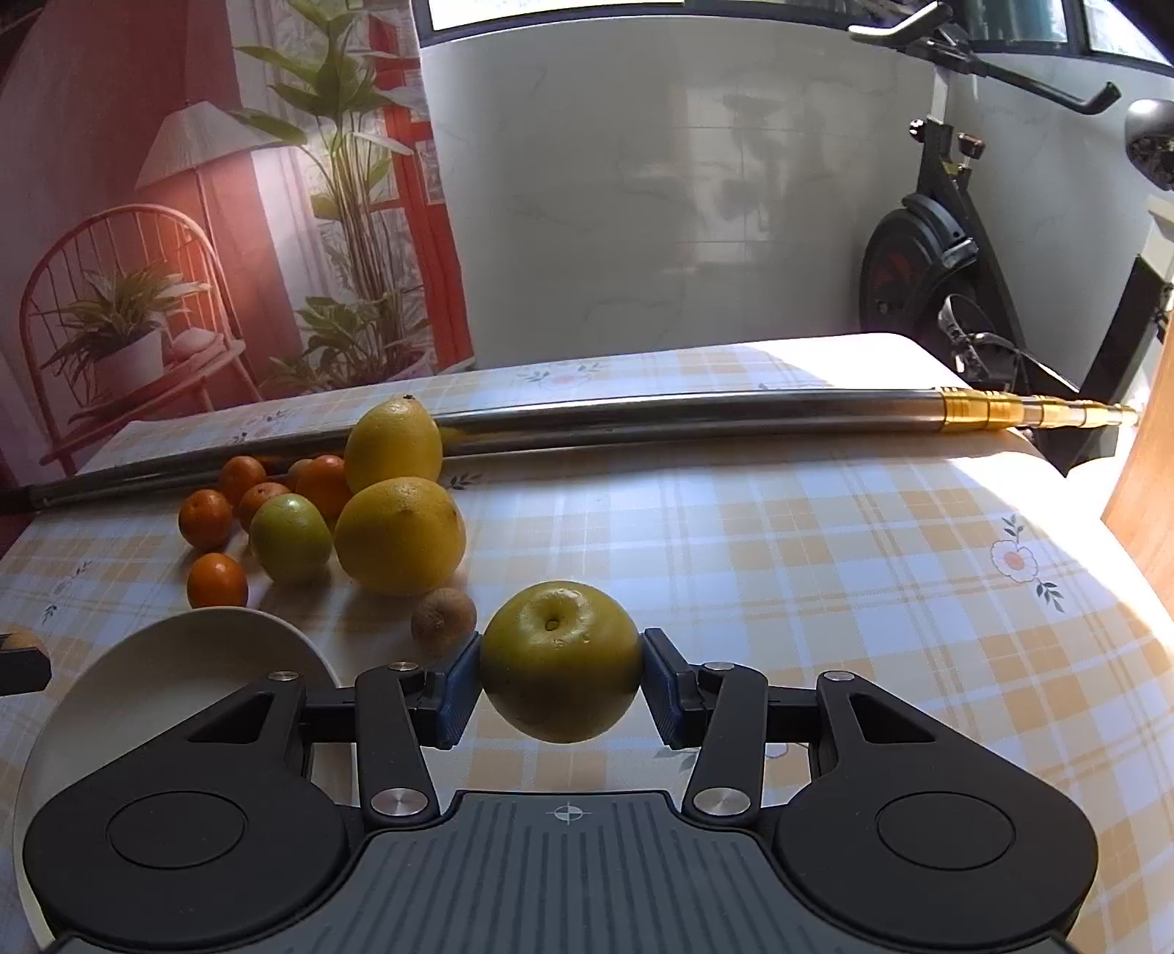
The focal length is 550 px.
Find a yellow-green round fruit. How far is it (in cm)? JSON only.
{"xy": [560, 650], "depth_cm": 11.9}
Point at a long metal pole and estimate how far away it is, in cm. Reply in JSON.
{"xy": [596, 422], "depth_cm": 31.7}
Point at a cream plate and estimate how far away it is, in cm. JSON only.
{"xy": [181, 664], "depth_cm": 21.5}
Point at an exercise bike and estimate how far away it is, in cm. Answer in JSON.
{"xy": [931, 276], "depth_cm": 77.6}
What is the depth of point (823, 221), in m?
1.126
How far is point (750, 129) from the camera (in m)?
1.011
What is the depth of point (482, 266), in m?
1.263
